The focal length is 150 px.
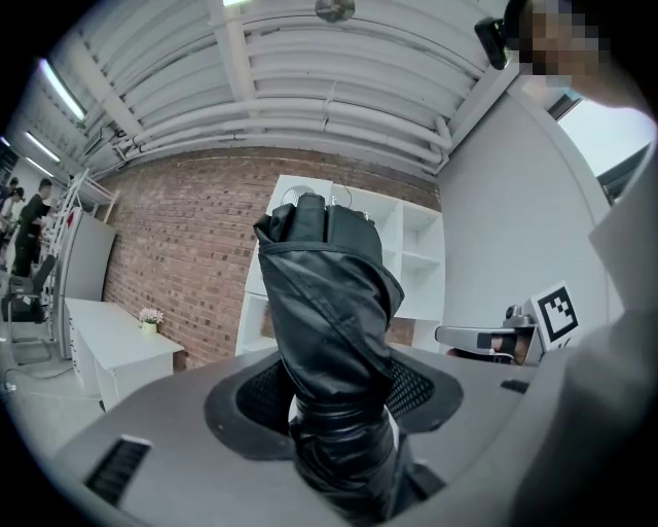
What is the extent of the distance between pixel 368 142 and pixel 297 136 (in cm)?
58.4

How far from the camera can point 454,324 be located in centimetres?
89.0

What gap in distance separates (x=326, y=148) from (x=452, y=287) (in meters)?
1.537

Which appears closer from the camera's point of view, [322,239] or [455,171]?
[322,239]

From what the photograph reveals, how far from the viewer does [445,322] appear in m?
0.979

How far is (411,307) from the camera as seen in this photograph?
911mm

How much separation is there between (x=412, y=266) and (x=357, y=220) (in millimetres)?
934

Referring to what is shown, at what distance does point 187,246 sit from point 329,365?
4.641 feet

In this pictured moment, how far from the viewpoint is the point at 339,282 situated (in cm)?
8.4

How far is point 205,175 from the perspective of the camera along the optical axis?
1.064m

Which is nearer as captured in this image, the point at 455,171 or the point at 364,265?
the point at 364,265

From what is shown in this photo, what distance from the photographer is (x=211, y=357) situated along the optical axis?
31.72 inches

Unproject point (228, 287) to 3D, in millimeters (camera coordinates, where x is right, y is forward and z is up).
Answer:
(-686, 917, -153)

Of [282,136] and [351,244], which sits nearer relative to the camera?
[351,244]

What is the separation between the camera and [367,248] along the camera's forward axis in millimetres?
95

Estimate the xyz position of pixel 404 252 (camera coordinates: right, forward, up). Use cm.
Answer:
(37.2, 74.8, 6.2)

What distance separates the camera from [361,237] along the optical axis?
0.096 meters

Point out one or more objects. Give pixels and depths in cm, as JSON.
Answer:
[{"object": "umbrella", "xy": [330, 309], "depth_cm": 7.8}]
